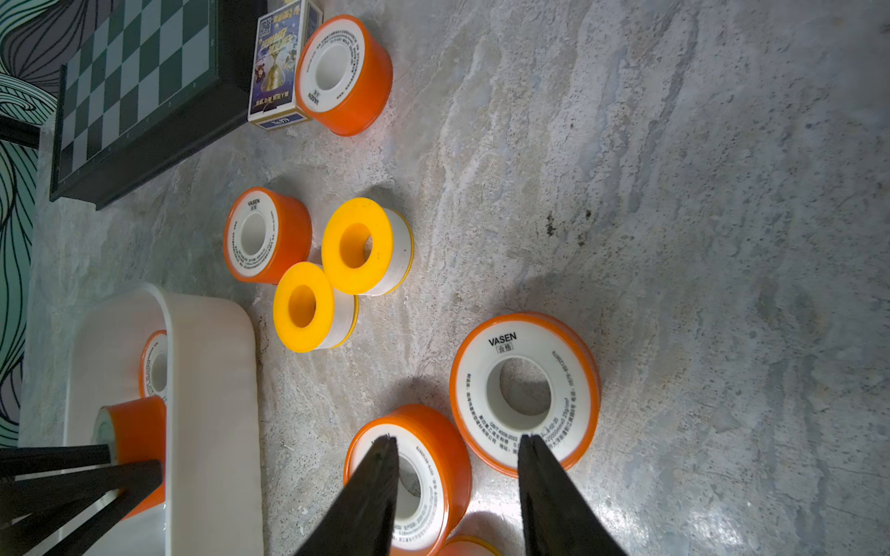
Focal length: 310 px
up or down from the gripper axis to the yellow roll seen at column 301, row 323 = Down.
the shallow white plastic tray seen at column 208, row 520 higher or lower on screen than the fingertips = Lower.
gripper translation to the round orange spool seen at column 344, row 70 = Left: 78 mm; up: 110 mm; forward: 195 mm.
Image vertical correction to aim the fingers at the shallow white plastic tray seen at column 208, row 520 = Down.
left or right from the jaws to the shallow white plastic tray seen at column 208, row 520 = Left.
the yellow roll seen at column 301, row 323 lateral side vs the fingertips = Left.
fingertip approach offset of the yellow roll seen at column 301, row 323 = 115 mm.
